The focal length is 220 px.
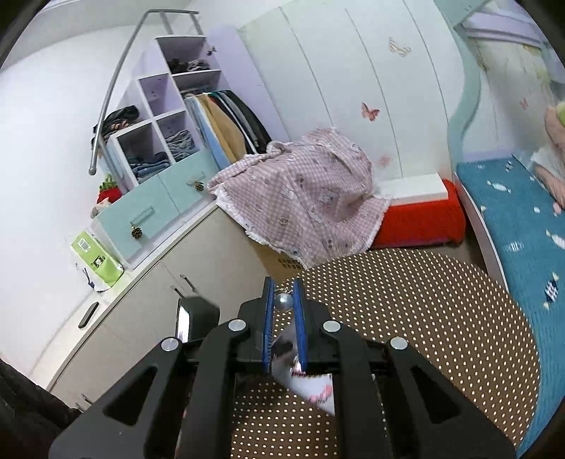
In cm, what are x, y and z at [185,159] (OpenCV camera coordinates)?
(-51.8, -37.6, 104.2)

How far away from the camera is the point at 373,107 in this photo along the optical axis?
1.14 meters

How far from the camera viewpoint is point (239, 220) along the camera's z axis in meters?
1.10

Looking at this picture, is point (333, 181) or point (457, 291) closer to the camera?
point (457, 291)

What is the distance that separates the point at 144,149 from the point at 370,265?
4.007 ft

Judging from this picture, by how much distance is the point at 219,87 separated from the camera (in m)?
1.36

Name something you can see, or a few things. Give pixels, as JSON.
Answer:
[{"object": "silver pearl earring", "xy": [283, 301]}]

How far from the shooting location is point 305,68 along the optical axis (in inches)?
45.25

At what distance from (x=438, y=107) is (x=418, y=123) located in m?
0.19

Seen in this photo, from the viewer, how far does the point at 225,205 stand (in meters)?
1.10

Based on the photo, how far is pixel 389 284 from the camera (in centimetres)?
34.5

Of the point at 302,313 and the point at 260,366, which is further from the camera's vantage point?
the point at 302,313

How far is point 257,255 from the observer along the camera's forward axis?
4.298 feet

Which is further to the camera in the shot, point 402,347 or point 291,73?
point 291,73

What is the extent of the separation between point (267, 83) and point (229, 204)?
96.0 cm

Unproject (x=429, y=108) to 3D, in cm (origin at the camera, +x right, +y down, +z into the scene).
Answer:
(91.2, -75.7, 96.5)

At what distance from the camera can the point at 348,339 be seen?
69 millimetres

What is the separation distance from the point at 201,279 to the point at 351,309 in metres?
0.81
